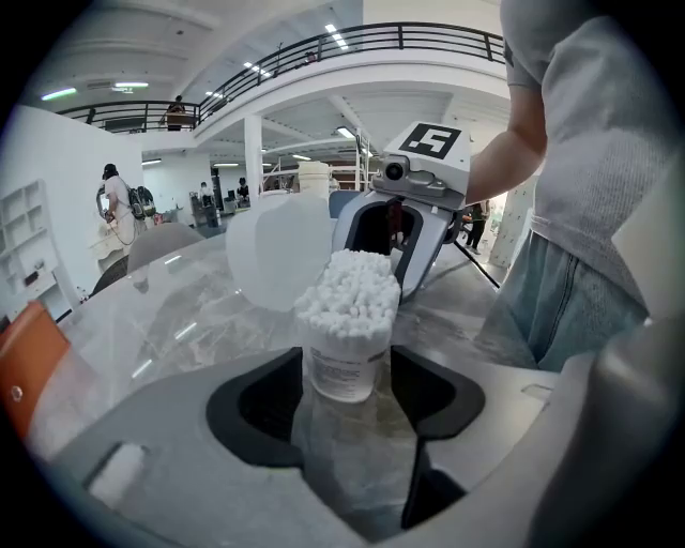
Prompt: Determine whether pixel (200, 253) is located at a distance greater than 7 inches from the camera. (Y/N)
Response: Y

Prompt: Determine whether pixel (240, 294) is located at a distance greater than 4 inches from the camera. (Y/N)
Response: Y

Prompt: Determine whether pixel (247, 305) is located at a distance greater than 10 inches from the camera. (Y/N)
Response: N

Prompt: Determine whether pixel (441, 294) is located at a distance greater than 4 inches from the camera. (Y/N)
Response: Y

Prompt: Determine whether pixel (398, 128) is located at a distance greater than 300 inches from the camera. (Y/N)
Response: N

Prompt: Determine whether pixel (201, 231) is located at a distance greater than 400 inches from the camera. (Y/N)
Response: N

